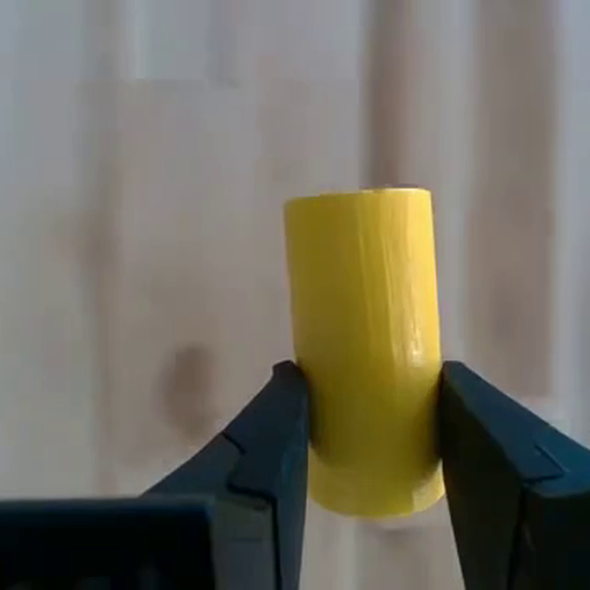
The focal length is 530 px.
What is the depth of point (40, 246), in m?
0.175
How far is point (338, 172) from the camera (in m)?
0.202
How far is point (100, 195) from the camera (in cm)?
18.0
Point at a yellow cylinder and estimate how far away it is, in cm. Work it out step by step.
Position in the image: (359, 235)
Opposite edges: (356, 192), (378, 517)
Apparent size = √((378 - 356)² + (517 - 192)²) = 326 px
Actual size ≈ 5.6 cm
Distance from the camera = focal length × actual size / apparent size = 530 × 5.6 / 326 = 9.1 cm
